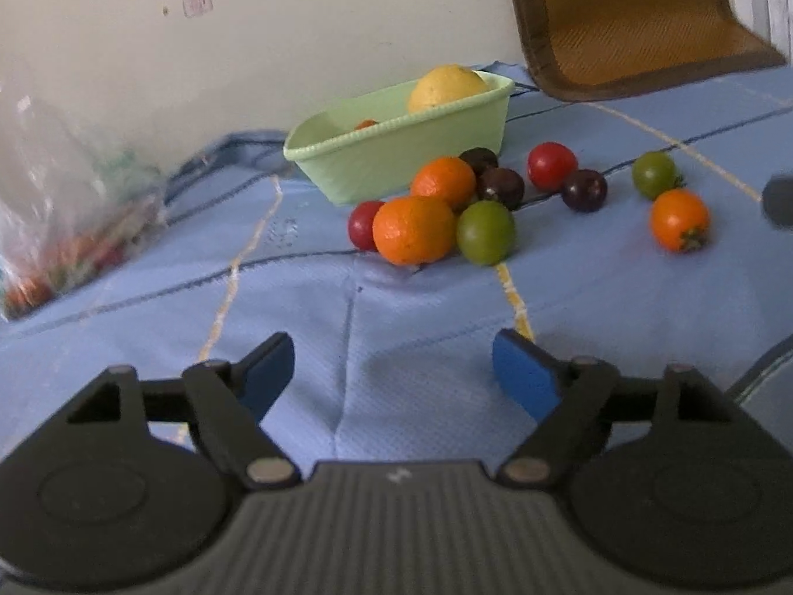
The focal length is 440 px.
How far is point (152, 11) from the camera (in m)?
0.384
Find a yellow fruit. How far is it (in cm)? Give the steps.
Position in the image: (447, 84)
Endpoints: (411, 94), (478, 75)
Span in pixels = sqrt((478 - 411)^2 + (94 - 75)^2) = 70 px
Real span ≈ 5.3 cm
Distance = focal length * real span / span in pixels = 440 * 5.3 / 70 = 33.3 cm
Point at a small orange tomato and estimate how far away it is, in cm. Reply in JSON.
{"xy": [681, 218], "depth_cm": 15.8}
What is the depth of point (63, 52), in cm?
37.6
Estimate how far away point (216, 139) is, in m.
0.473
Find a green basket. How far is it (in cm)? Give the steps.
Position in the image: (370, 163)
Endpoints: (301, 169), (507, 100)
Span in pixels = sqrt((507 - 301)^2 + (169 - 100)^2) = 217 px
Real span ≈ 14.8 cm
Distance = focal length * real span / span in pixels = 440 * 14.8 / 217 = 30.0 cm
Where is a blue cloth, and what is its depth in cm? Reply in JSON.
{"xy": [395, 379], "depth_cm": 16.1}
